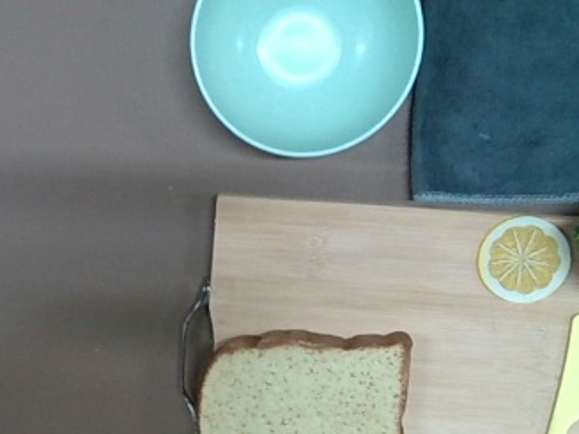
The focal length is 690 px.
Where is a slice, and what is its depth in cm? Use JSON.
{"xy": [298, 406], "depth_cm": 46.7}
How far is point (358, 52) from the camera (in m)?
0.423
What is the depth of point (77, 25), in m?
0.452
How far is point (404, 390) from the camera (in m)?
0.459
